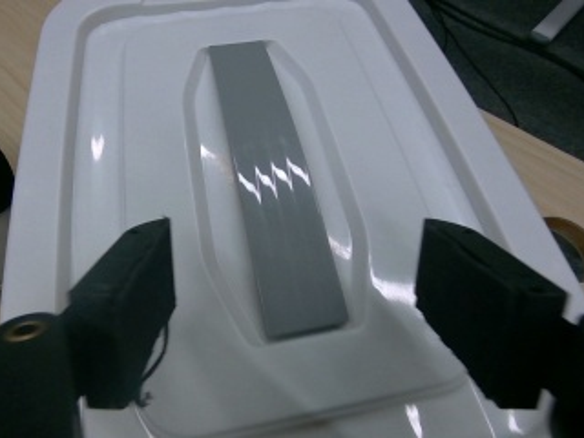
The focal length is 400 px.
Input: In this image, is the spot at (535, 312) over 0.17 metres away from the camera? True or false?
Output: False
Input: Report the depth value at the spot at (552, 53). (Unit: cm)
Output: 141.1 centimetres
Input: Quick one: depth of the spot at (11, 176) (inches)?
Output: 8.6 inches
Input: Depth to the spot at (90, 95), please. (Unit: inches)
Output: 9.1 inches
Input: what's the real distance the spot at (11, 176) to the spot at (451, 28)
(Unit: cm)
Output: 157.6 centimetres
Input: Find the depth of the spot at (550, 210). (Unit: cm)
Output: 30.2 centimetres
